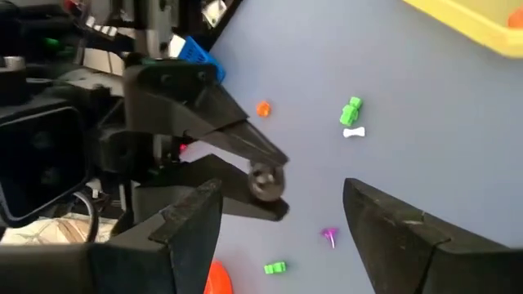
The lateral and vertical move bringing the gripper in line with the yellow tray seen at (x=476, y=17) is 0.179 metres to the right and 0.079 metres up.
Looking down the gripper's axis, the fingertips are behind the yellow tray by 0.160 metres.
